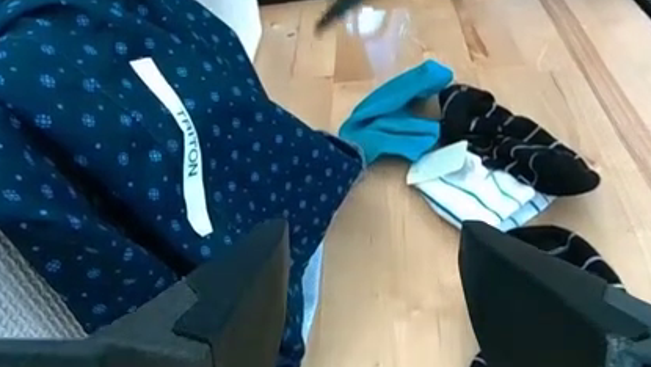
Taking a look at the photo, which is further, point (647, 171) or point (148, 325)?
point (647, 171)

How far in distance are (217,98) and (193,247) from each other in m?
0.069

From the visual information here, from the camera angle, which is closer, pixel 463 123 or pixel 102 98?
pixel 102 98

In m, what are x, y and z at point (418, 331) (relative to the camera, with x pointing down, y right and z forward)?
(0.097, 0.060, 0.337)

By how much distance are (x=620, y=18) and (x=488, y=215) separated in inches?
15.45

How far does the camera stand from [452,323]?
33.9cm

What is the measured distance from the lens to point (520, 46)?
0.583m

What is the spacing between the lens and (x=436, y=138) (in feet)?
1.467

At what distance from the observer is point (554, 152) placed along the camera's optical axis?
0.375 meters

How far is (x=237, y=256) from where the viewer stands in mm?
86

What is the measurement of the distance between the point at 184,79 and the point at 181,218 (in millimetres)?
60

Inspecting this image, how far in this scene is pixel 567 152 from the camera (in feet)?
1.243

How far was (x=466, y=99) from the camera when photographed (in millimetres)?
452

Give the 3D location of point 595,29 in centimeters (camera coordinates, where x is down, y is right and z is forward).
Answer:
(-18.2, 31.8, 59.2)

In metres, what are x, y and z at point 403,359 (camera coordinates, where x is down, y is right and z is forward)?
(0.111, 0.049, 0.324)

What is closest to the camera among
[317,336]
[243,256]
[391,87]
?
[243,256]

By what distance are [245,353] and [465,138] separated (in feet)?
1.265

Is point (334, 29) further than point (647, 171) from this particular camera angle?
Yes

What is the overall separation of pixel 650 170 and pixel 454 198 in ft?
0.558

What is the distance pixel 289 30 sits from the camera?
68.6cm

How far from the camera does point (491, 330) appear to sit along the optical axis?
0.090m

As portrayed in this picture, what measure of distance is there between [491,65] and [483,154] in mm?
195

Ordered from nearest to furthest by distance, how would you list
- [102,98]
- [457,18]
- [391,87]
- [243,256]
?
[243,256] < [102,98] < [391,87] < [457,18]
